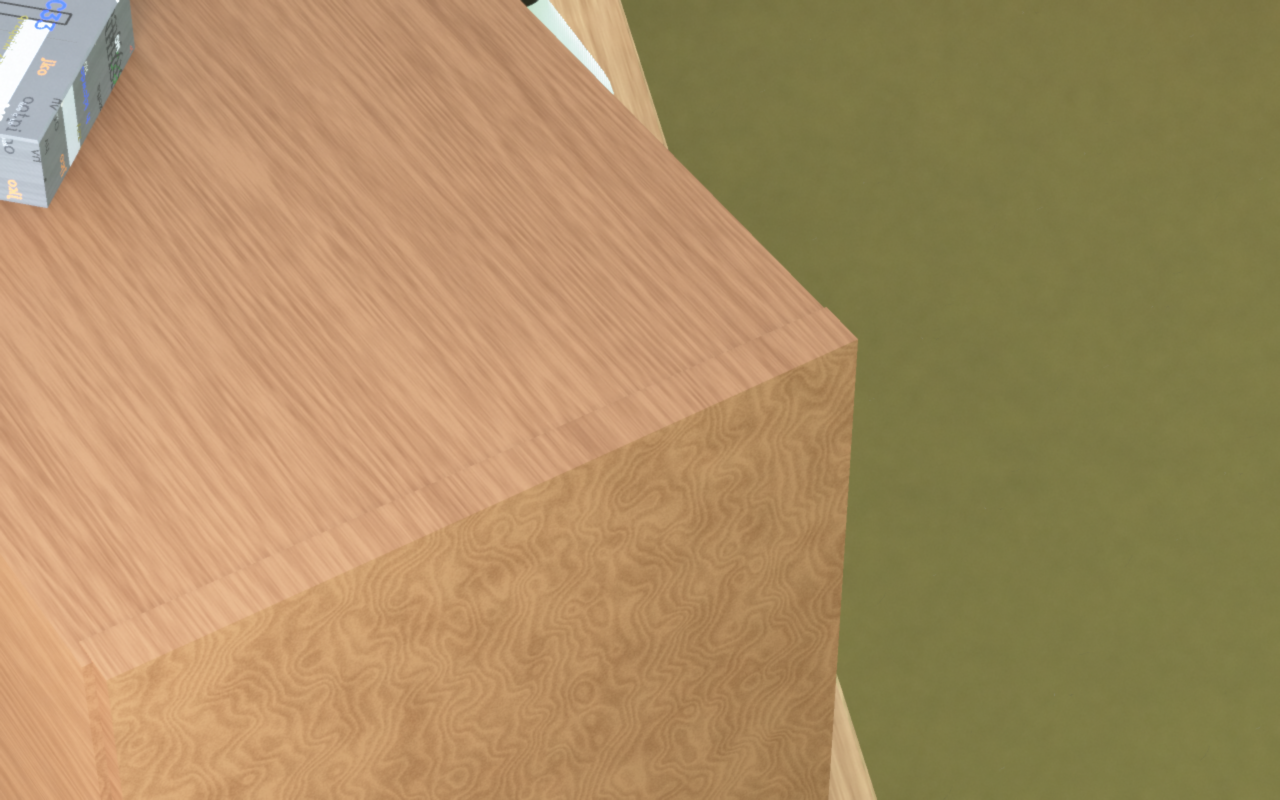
Operator: How far away from the viewer does the spot at x=222, y=238 sit?
(A) 1.23 meters
(B) 2.04 meters
Robot: A
Operator: How far is the spot at x=638, y=344 from me, looking through this camera?
(A) 1.20 meters
(B) 2.42 meters
(C) 0.59 meters
(D) 0.29 meters
Robot: A
Operator: Not the pixel distance, the real one: how far is the spot at x=727, y=205 from the spot at x=222, y=238?
(A) 3.61 meters
(B) 0.71 meters
(C) 2.10 meters
(D) 1.22 meters
Robot: C
Operator: Compared with the spot at x=727, y=205, is the spot at x=677, y=574 closer to the camera?
(A) Yes
(B) No
Robot: A
Operator: The spot at x=902, y=67 — depth?
(A) 3.45 meters
(B) 1.74 meters
(C) 0.87 meters
(D) 6.85 meters
Robot: A
Operator: Is the spot at x=834, y=727 further away from the camera than the spot at x=30, y=416?
(A) No
(B) Yes
Robot: B
